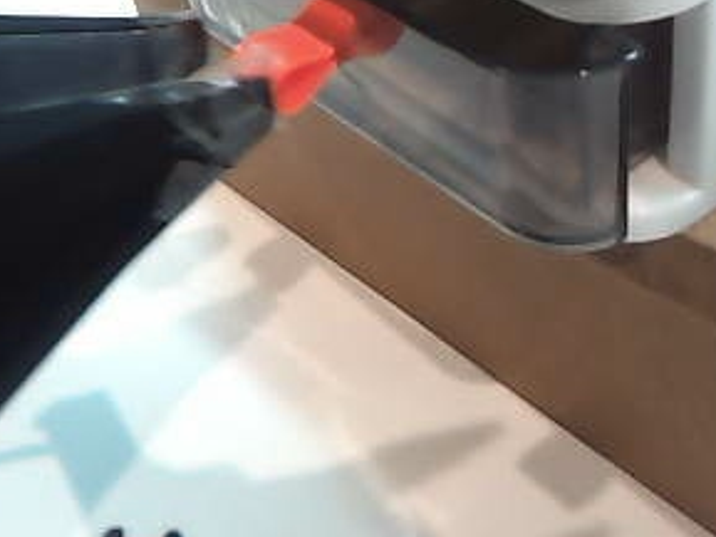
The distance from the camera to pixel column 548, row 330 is 26.3 cm.
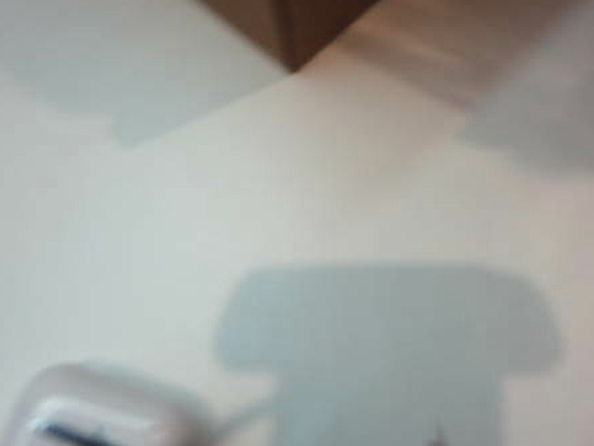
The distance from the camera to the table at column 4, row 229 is 18.3 cm.
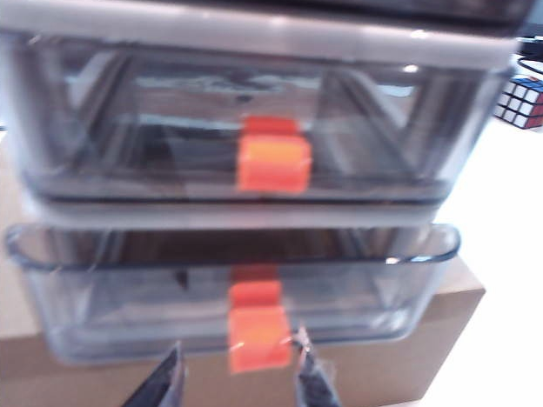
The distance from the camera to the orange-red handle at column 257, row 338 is 11.2 cm.
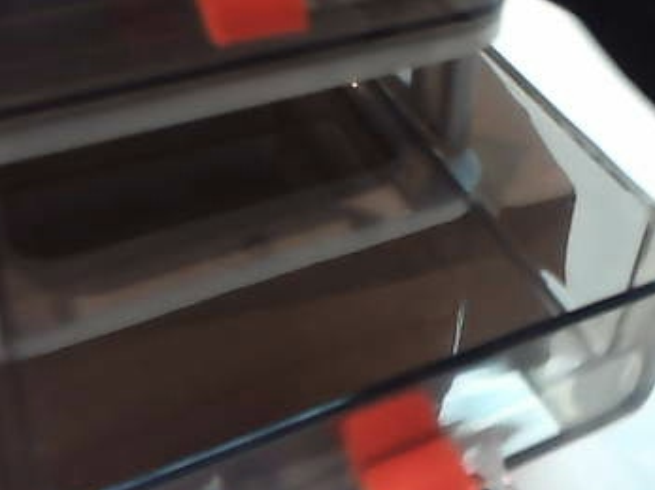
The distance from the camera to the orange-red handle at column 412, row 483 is 13.5 cm.
